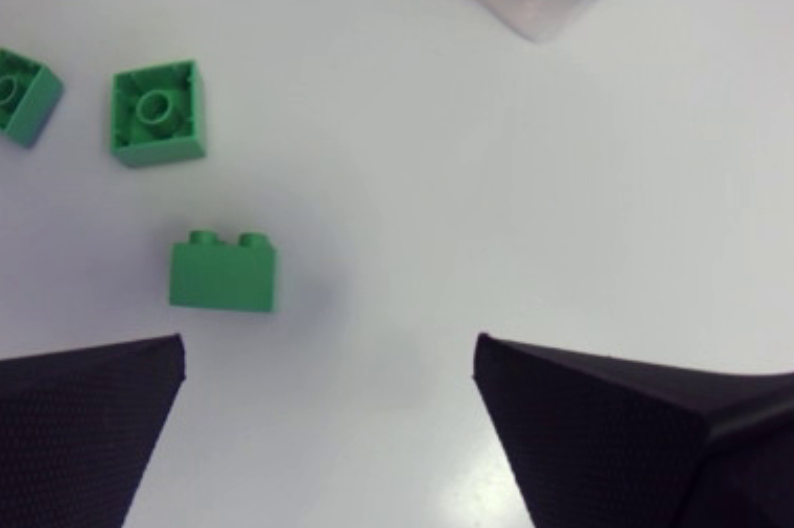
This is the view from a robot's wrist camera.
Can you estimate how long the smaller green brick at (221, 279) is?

3.1cm

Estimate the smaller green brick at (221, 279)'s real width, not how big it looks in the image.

1.9cm

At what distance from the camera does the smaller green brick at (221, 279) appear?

13.7cm

